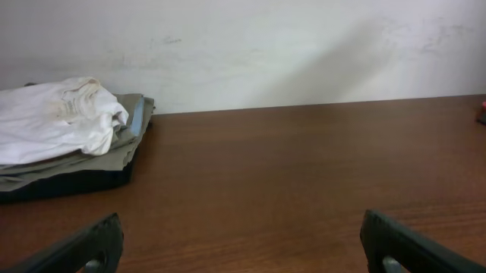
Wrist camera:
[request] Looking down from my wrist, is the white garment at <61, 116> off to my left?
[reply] Yep.
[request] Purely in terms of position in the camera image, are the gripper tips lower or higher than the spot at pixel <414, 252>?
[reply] Higher.
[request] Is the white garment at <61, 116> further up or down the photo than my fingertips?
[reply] Up.
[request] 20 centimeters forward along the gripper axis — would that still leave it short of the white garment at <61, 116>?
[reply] Yep.
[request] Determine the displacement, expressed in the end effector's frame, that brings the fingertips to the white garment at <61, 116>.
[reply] Left: 29.2 centimeters, down: 7.0 centimeters and forward: 29.4 centimeters.
